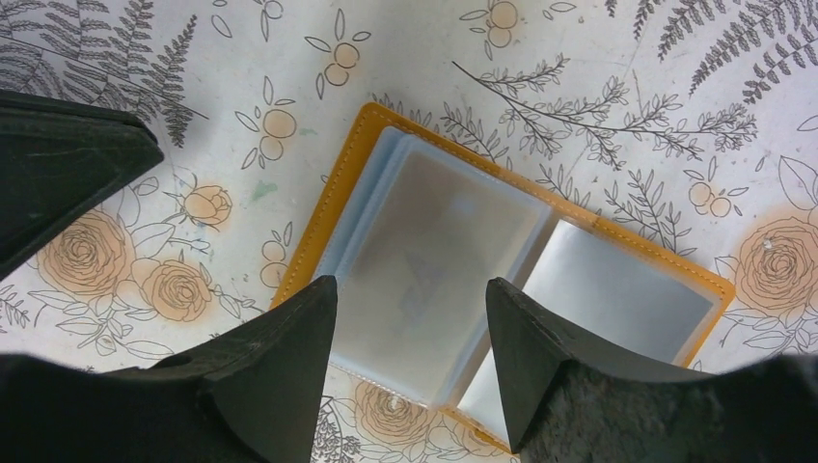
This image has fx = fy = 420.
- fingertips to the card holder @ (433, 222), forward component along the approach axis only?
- 2.5 centimetres.
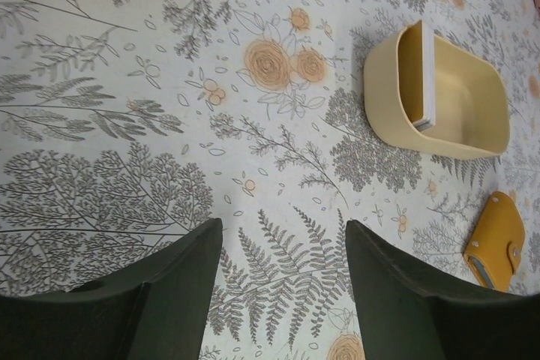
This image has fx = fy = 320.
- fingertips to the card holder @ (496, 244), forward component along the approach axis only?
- 9.8 centimetres.
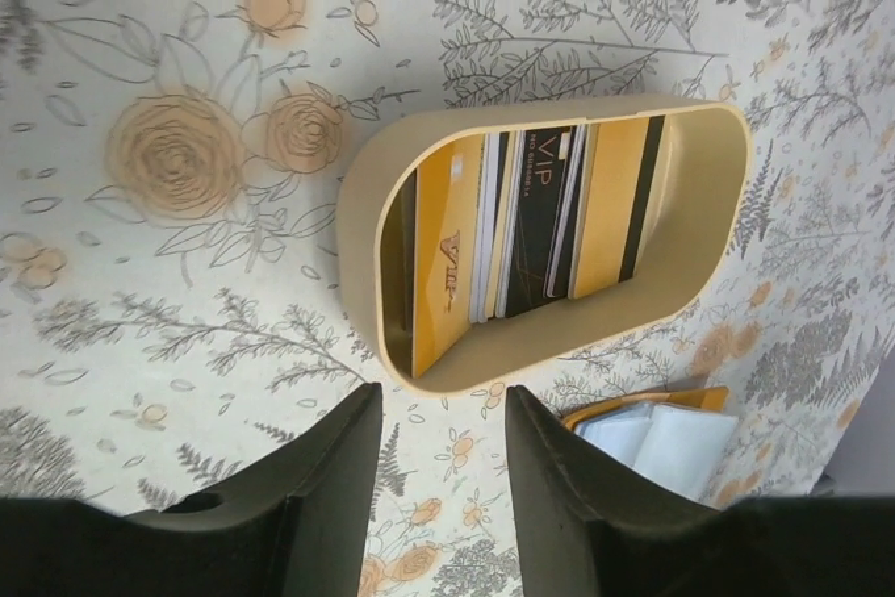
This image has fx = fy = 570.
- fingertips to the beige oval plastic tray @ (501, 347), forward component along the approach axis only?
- 6.7 centimetres.
